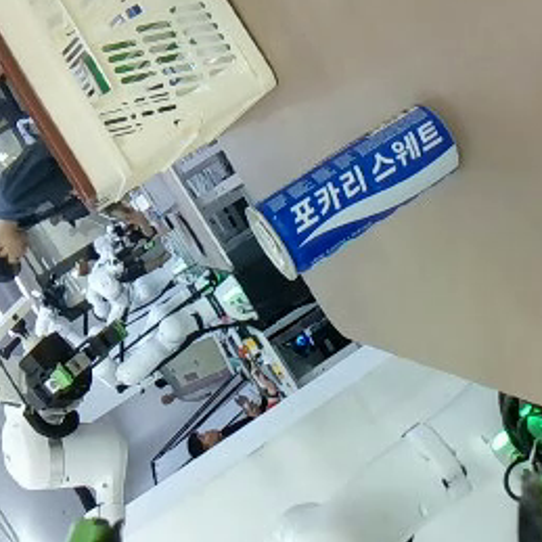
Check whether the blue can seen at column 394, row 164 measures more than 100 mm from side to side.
No.
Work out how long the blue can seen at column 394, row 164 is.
Around 137 mm.
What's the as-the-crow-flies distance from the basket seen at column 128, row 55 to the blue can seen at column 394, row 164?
Around 315 mm.
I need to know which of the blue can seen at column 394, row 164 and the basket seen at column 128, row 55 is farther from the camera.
The basket.
